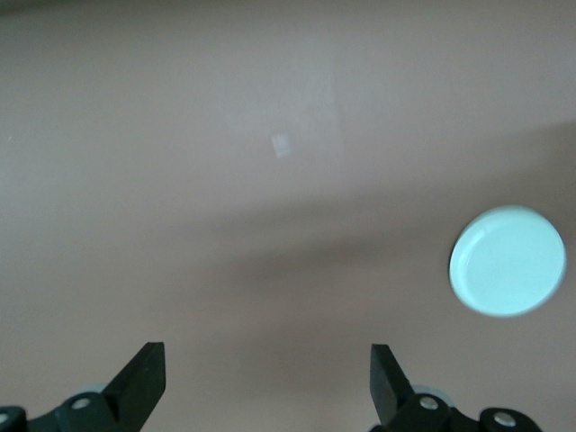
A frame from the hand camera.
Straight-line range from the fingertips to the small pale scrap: 40.8 centimetres.
